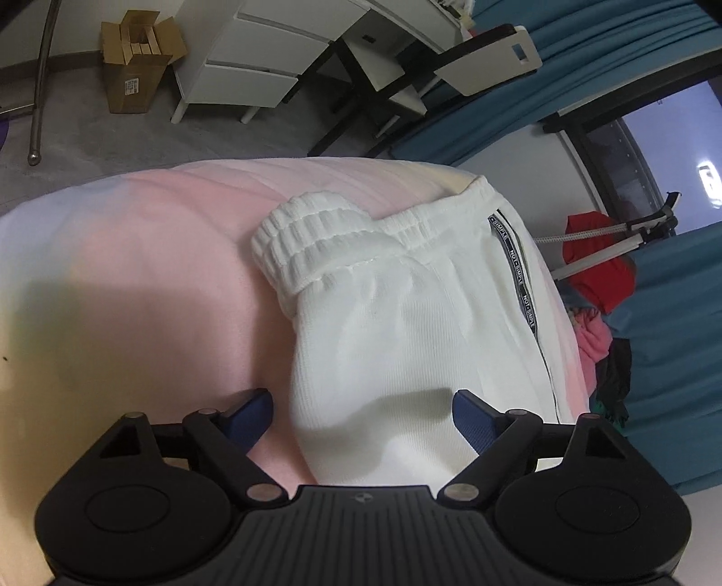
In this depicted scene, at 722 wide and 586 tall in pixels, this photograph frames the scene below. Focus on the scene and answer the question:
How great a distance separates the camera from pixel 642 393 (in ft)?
4.23

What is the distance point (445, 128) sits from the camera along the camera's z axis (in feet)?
5.04

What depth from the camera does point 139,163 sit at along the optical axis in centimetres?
77.2

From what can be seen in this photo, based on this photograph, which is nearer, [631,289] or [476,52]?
[476,52]

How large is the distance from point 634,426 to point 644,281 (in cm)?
84.0

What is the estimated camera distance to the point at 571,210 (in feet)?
4.60

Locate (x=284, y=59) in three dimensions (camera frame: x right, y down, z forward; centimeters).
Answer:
(-23.7, -76.3, 81.3)

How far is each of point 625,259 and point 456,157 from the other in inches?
39.00

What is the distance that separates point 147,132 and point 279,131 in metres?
0.55

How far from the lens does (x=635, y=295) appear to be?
4.054 feet

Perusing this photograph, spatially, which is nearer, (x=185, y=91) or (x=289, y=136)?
(x=185, y=91)

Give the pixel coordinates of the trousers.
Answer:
[406,325]

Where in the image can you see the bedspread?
(149, 280)

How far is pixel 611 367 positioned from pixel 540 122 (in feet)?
4.12

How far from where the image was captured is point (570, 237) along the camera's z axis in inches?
41.37

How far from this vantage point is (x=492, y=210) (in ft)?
1.20

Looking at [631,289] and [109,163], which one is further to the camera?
[631,289]

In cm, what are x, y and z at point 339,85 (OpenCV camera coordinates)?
(-12.3, -124.1, 159.7)

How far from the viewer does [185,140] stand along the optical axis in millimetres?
893
